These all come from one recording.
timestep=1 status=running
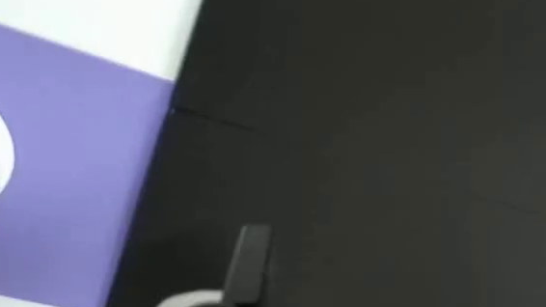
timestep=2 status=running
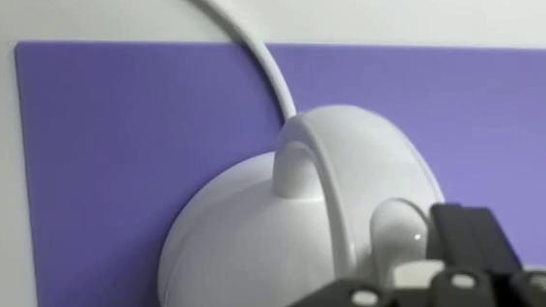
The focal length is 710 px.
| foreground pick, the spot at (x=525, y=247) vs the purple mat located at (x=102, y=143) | purple mat located at (x=102, y=143) |
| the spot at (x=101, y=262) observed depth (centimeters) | 36 |
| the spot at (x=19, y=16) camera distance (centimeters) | 31 |
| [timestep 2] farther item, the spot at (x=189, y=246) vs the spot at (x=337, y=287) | spot at (x=189, y=246) |
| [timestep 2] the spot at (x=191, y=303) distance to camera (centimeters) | 28 |
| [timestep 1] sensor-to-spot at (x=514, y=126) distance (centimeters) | 59 |
